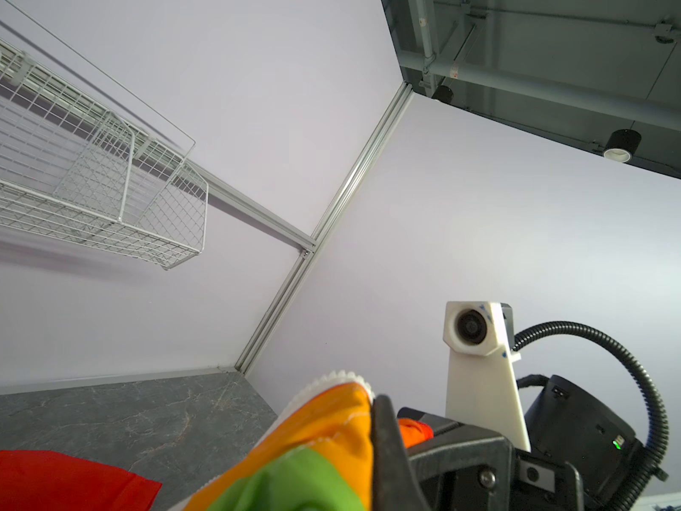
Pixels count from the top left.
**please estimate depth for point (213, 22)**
About 45.2 centimetres

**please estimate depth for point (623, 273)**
About 56.7 centimetres

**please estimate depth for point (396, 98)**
About 89.5 centimetres

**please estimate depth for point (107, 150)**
About 42.7 centimetres

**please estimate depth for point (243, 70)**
About 51.6 centimetres

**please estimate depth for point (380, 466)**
About 6.4 centimetres

